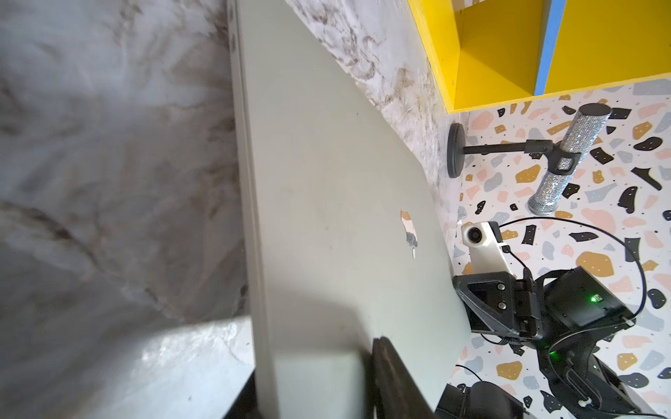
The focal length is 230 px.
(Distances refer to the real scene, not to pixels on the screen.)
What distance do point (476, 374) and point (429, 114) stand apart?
687 mm

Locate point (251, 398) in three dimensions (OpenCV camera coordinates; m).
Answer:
(-0.022, 0.046, 0.064)

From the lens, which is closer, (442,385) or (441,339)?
(442,385)

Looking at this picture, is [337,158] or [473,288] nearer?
[337,158]

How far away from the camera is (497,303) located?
279 mm

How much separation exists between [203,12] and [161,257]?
3.76 inches

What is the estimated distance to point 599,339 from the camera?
0.940 feet

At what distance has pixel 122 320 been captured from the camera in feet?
0.278

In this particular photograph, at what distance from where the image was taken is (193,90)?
0.097 meters

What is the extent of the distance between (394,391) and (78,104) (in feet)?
0.403

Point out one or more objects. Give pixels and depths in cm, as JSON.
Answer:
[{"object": "laptop lid", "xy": [327, 181], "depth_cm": 11.0}]

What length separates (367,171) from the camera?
0.157 m

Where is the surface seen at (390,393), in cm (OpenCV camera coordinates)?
(1.7, 4.6, 6.7)

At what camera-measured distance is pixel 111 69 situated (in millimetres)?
77

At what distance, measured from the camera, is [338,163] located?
0.404 ft

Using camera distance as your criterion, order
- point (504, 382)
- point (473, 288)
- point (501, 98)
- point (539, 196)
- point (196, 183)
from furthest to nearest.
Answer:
point (504, 382)
point (539, 196)
point (501, 98)
point (473, 288)
point (196, 183)

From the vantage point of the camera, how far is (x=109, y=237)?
80 millimetres
